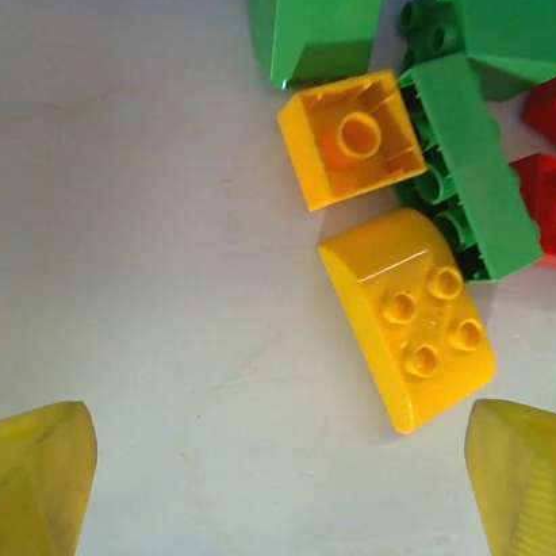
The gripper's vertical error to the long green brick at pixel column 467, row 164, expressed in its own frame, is 0.025m up.
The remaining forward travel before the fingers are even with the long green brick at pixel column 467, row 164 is 0.072m.
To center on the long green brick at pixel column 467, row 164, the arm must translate right.
